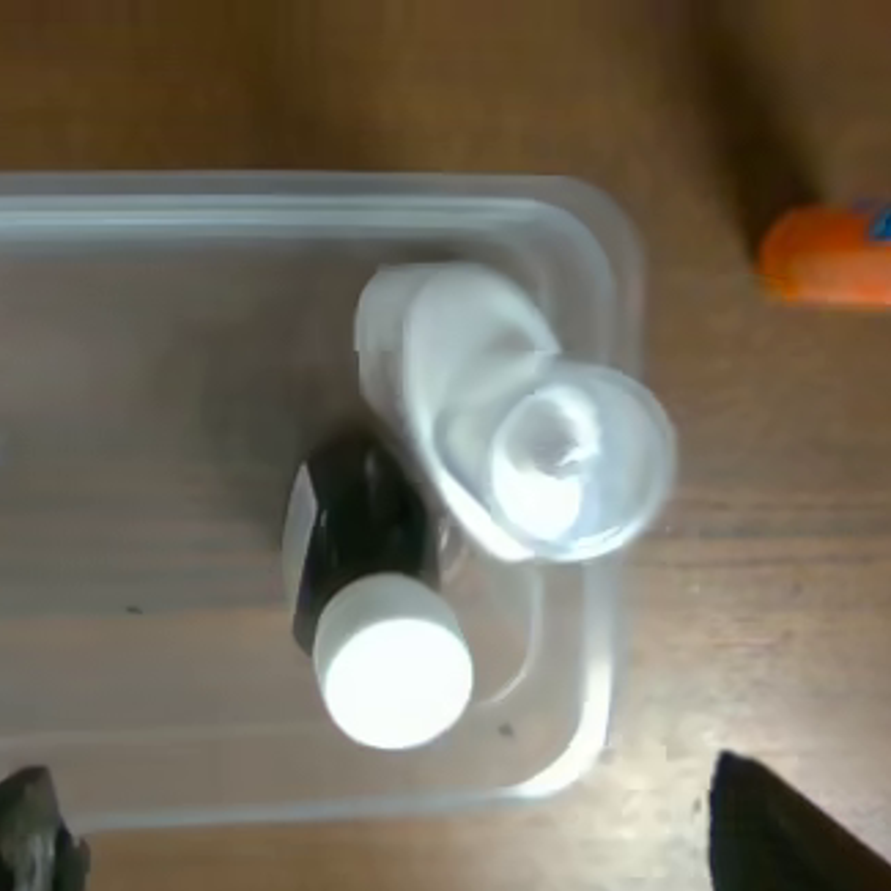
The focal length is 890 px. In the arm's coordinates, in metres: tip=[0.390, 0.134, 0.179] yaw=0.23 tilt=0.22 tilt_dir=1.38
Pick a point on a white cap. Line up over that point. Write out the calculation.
White cap: pixel (393, 648)
Going straight down, the gripper lands at: (304, 488)
Error right in the picture: about 0.016 m
Error up in the picture: about -0.016 m
Picture right, in the arm's axes = (cos(yaw), sin(yaw)) = (cos(0.23), sin(0.23)) = (0.974, 0.228)
Picture up, in the arm's axes = (-sin(yaw), cos(yaw)) = (-0.228, 0.974)
Move = error right * picture right + error up * picture up = 0.016 * (0.974, 0.228) + (-0.016) * (-0.228, 0.974) = (0.019, -0.012) m
New position = tip + move = (0.390, 0.134) + (0.019, -0.012) = (0.409, 0.122) m
Distance to move = sqrt(0.019^2 + (-0.012)^2) = 0.022 m
Lined up before moving (within 0.02 m)? 0.022 >= 0.02, so no
